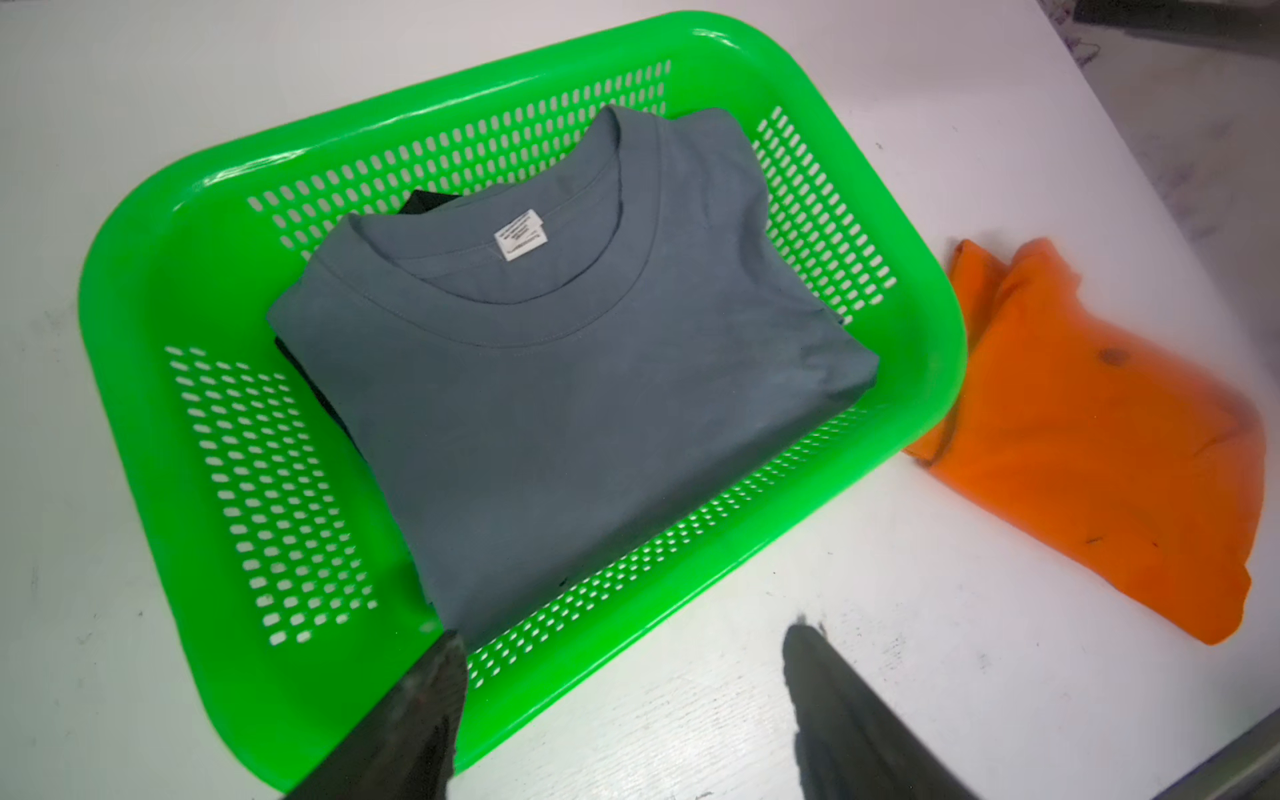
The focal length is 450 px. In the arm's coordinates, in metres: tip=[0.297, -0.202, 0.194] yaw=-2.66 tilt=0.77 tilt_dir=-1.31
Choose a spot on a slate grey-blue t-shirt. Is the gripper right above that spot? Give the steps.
Slate grey-blue t-shirt: at (557, 393)
Where the gripper would land: (582, 588)
Offset right in the picture ~ -0.013 m
Offset up in the picture ~ 0.092 m
Picture right, in the arm's axes = (cos(yaw), sin(yaw)) = (cos(-2.66), sin(-2.66)) = (-0.886, -0.463)
Picture up, in the arm's axes = (-sin(yaw), cos(yaw)) = (0.463, -0.886)
Move = offset right * picture right + offset up * picture up = -0.013 * (-0.886, -0.463) + 0.092 * (0.463, -0.886) = (0.054, -0.075) m
Goal = tip + move = (0.297, -0.202) + (0.054, -0.075) = (0.351, -0.277) m
Distance to move = sqrt(0.054**2 + (-0.075)**2) = 0.092 m
Lined up (within 0.02 m)? 0.092 >= 0.02, so no
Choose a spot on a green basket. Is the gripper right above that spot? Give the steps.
Green basket: at (304, 618)
Where the gripper would land: (582, 588)
Offset right in the picture ~ -0.114 m
Offset up in the picture ~ -0.009 m
Picture right, in the arm's axes = (cos(yaw), sin(yaw)) = (cos(-2.66), sin(-2.66)) = (-0.886, -0.463)
Picture up, in the arm's axes = (-sin(yaw), cos(yaw)) = (0.463, -0.886)
Move = offset right * picture right + offset up * picture up = -0.114 * (-0.886, -0.463) + (-0.009) * (0.463, -0.886) = (0.097, 0.061) m
Goal = tip + move = (0.297, -0.202) + (0.097, 0.061) = (0.394, -0.141) m
Distance to move = sqrt(0.097**2 + 0.061**2) = 0.115 m
Lined up (within 0.02 m)? 0.115 >= 0.02, so no
